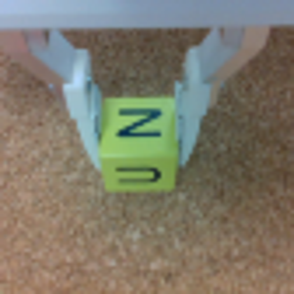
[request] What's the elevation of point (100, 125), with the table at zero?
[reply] 4.2 cm
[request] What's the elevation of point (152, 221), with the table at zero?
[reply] 0.0 cm
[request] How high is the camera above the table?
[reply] 19.8 cm
